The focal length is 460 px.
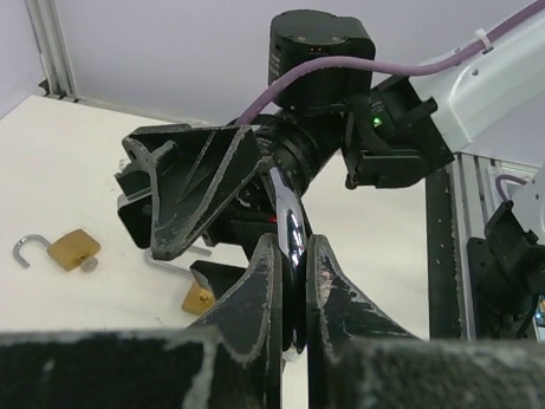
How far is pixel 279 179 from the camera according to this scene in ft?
0.47

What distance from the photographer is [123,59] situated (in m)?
0.82

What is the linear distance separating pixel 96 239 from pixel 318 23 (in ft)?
1.43

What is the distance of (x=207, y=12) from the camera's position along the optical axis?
726 mm

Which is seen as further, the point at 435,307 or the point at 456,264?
the point at 456,264

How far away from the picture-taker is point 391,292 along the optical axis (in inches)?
22.87

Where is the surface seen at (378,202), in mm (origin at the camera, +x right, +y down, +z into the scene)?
(163, -3, 698)

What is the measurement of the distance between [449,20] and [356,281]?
401mm

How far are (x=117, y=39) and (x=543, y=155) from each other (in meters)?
0.77

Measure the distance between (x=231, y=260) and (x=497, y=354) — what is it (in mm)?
572

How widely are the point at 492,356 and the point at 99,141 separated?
786mm

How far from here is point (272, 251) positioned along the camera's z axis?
4.90 inches

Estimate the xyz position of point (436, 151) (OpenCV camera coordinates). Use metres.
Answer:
(0.124, -0.040, 0.338)

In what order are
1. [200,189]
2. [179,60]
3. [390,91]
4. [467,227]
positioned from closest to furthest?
1. [200,189]
2. [390,91]
3. [467,227]
4. [179,60]

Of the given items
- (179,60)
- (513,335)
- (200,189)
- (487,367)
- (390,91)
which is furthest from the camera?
(179,60)

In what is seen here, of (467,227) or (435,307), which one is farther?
(467,227)

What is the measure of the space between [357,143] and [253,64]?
0.48 metres

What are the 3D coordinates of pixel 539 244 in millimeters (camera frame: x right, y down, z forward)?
(274, 41, 455)

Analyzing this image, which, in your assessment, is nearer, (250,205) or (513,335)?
(250,205)

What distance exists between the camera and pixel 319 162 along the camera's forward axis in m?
0.33

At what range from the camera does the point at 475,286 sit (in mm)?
579

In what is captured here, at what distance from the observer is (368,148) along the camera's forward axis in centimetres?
32.7

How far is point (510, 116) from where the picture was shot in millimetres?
737
